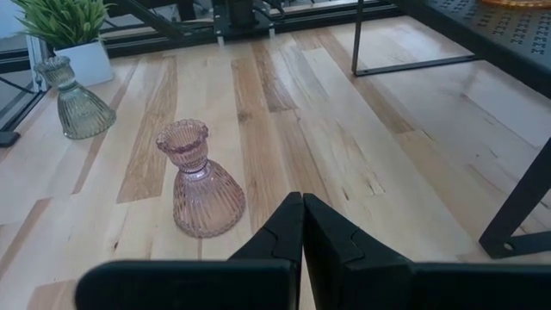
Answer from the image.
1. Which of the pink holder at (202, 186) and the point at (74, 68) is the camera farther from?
The point at (74, 68) is further.
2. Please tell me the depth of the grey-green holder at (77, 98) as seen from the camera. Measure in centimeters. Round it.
That's 35 cm.
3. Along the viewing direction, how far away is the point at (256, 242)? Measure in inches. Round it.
It's about 3 in away.
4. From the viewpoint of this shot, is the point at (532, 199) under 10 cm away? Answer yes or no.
No.
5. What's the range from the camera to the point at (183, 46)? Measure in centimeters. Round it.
The point at (183, 46) sits about 57 cm away.
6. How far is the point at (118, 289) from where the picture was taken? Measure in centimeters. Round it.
The camera is 4 cm from the point at (118, 289).
